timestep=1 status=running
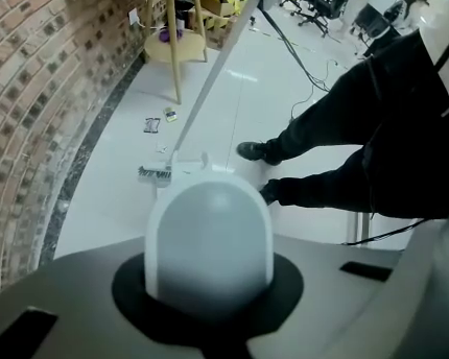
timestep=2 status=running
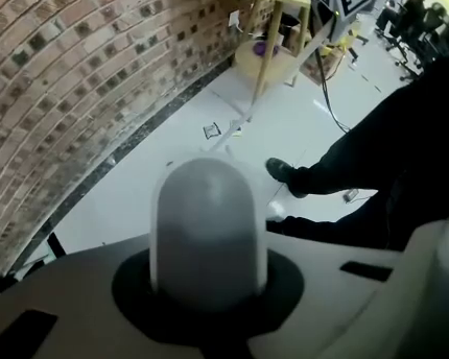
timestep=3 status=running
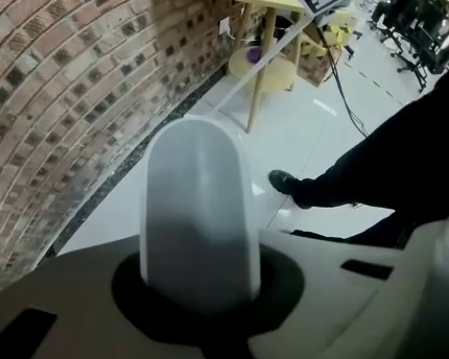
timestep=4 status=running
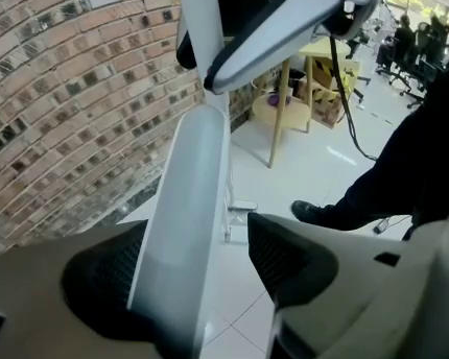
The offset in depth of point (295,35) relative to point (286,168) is -965 millimetres.
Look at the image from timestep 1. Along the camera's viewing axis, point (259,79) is 1085 millimetres out.
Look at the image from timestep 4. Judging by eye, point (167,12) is 358 millimetres from the camera.
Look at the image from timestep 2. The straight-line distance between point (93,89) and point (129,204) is 624 millimetres.
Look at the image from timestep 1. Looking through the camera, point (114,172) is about 741 millimetres away.
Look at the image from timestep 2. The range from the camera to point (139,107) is 668 millimetres.
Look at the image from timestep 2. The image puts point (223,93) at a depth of 966 millimetres.
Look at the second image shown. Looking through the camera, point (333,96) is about 1021 millimetres away.
